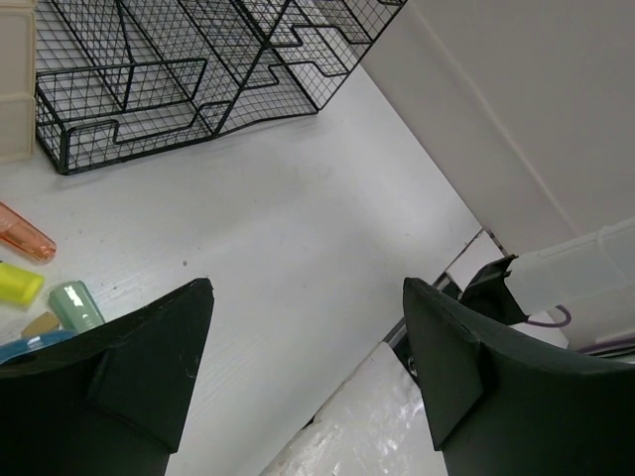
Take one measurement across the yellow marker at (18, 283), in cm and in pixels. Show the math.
Actual size: about 2.8 cm
Edges: (12, 304), (23, 268)
Size in pixels = sqrt((23 - 12)^2 + (304 - 268)^2) = 38 px
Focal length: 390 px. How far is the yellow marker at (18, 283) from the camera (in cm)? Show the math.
Distance from the camera = focal length * actual size / size in pixels = 390 * 2.8 / 38 = 28.7 cm
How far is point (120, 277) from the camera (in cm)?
35.7
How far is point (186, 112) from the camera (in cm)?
48.6
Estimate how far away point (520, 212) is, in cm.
72.1
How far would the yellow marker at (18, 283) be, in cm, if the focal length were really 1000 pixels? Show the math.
Distance from the camera = focal length * actual size / size in pixels = 1000 * 2.8 / 38 = 73.7 cm
